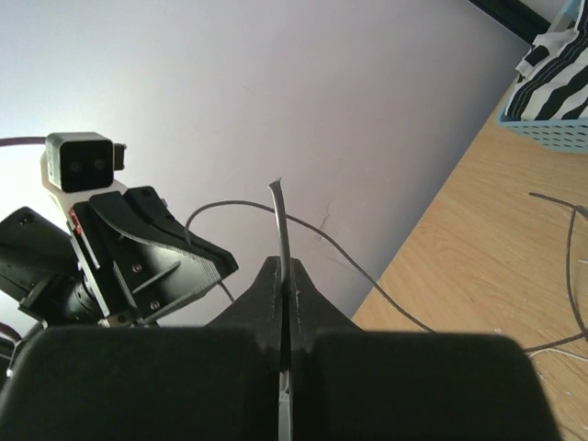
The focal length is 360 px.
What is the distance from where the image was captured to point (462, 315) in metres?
0.454

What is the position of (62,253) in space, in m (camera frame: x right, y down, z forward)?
(-0.201, 0.026, 0.307)

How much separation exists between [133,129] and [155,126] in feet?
0.129

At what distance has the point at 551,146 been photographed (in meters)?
0.422

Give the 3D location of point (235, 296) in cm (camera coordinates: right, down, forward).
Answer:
(-12.6, 15.4, 75.3)

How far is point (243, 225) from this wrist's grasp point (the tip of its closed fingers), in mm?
565

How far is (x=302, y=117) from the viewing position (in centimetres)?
64.8

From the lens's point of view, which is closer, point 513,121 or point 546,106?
point 546,106

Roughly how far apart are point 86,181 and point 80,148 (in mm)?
27

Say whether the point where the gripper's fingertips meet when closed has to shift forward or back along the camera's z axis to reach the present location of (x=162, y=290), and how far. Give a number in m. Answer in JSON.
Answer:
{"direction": "forward", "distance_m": 0.100}

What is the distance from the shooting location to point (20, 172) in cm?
63.7

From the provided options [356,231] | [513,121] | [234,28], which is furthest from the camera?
[356,231]

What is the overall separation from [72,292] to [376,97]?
55.4 centimetres

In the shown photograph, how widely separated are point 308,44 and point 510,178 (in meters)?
0.384

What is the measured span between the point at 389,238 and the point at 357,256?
0.241 feet

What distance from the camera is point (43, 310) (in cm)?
31.3

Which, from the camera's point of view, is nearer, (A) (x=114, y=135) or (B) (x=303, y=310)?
(B) (x=303, y=310)

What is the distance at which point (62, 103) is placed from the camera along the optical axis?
614mm

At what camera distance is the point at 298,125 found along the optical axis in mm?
652

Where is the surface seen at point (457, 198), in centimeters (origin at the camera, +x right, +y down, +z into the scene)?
(26.4, -3.9, 58.5)

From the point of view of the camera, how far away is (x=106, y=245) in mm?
252

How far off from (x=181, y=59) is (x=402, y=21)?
0.380 meters

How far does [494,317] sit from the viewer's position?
407 millimetres

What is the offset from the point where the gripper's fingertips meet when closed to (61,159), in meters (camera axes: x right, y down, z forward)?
(-0.166, -0.064, 0.111)

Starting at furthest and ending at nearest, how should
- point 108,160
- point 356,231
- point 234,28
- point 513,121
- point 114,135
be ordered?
point 356,231
point 114,135
point 234,28
point 513,121
point 108,160

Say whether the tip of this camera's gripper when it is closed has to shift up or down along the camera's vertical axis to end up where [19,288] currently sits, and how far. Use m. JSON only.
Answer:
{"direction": "down", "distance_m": 0.039}
